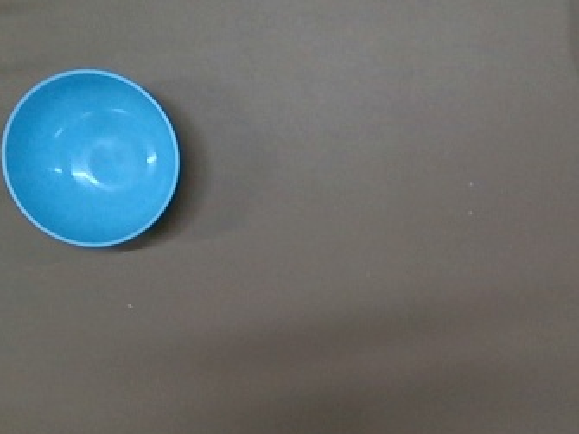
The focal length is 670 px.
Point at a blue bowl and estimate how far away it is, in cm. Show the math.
Position in the image: (89, 140)
Edge pixels: (2, 158), (178, 158)
Size in pixels = 178 - 2 = 176 px
Actual size ≈ 13.0 cm
Depth = focal length × actual size / size in pixels = 670 × 13.0 / 176 = 49.5 cm
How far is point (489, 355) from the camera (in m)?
0.589
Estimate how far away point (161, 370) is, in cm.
58.1
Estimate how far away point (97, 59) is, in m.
0.551
